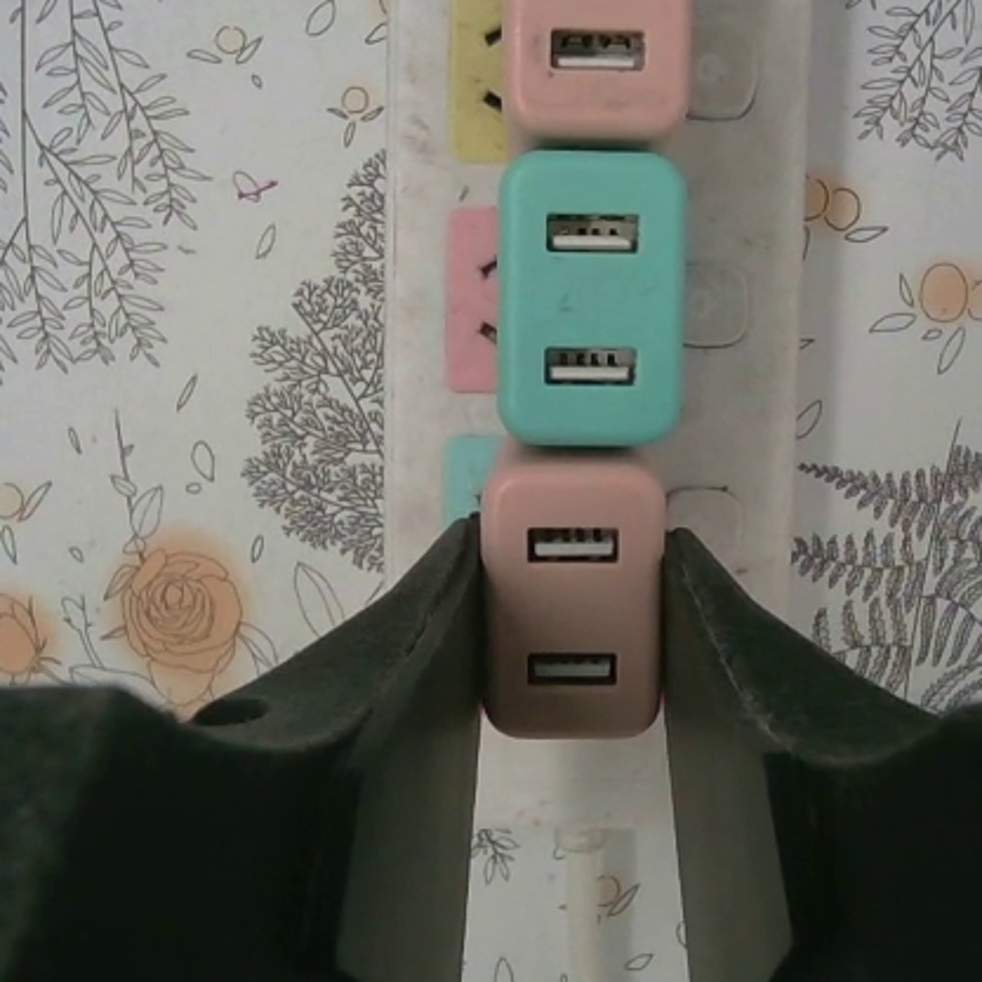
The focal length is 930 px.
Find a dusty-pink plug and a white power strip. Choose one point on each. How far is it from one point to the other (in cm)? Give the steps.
Dusty-pink plug: pixel (571, 596), depth ≈ 12.9 cm
White power strip: pixel (752, 196), depth ≈ 17.1 cm
Gap in the image plane ≈ 7.4 cm
Depth gap = 17.1 - 12.9 = 4.2 cm
Total distance = √(gap in the image plane² + depth gap²) = √(7.4² + 4.2²) = 8.5 cm
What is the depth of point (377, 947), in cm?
7.3
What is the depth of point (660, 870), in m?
0.213
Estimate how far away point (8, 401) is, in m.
0.198
